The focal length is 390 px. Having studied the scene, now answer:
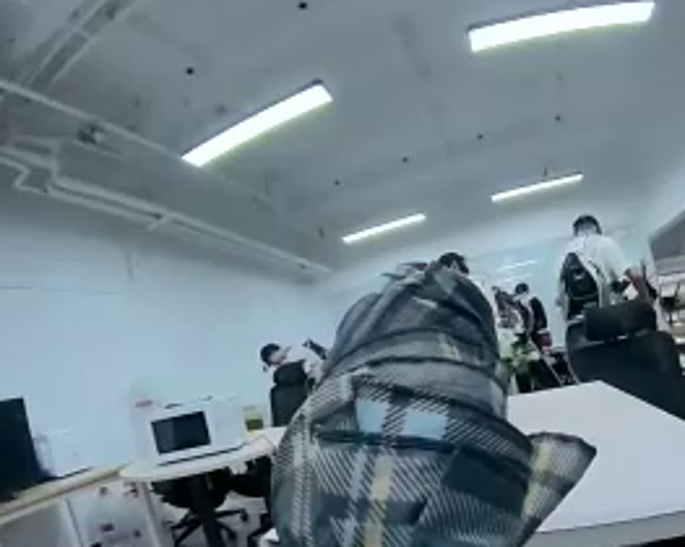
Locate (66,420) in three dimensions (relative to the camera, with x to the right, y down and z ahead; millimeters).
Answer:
(-2528, 1177, 3029)

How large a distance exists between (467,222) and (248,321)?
437.4 centimetres

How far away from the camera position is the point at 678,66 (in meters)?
4.012

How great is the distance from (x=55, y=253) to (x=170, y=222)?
51.72 inches

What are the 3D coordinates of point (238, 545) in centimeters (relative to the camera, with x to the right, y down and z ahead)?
(-82.7, 196.0, 242.4)

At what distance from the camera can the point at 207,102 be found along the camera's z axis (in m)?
4.367

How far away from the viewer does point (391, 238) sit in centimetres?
786.1

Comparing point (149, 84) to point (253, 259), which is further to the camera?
point (253, 259)

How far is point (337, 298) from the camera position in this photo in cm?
769.1

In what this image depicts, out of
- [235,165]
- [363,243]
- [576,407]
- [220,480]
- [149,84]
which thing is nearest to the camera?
[576,407]

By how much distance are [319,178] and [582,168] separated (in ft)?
15.425

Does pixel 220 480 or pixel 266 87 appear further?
pixel 266 87

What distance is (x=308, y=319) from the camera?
746.8cm

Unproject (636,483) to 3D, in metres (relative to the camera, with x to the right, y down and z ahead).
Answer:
(0.488, 0.319, 0.480)

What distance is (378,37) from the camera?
398.3cm

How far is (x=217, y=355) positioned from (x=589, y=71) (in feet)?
20.055

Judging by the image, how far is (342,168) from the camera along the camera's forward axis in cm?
656.8

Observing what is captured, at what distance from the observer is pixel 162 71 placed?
3.716 m

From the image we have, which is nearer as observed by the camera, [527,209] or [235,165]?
[235,165]

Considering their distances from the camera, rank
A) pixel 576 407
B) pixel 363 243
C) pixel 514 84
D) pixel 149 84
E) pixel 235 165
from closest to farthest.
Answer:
pixel 576 407 → pixel 149 84 → pixel 514 84 → pixel 235 165 → pixel 363 243

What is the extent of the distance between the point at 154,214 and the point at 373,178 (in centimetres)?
399.4

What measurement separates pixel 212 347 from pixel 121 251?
1664mm

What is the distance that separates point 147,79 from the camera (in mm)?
3738
